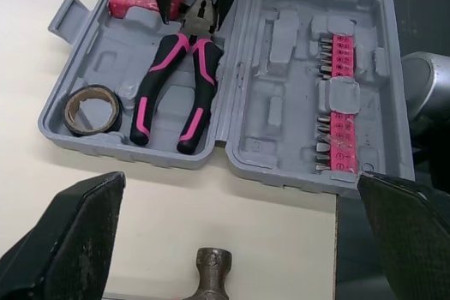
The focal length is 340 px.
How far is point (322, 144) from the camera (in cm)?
22.7
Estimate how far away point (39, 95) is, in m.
0.262
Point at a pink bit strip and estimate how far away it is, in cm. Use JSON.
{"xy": [182, 42], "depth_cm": 26.3}
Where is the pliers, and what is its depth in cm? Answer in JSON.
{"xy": [195, 33], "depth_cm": 27.1}
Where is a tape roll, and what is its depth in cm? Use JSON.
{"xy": [93, 91], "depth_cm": 24.4}
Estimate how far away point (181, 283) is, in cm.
19.9
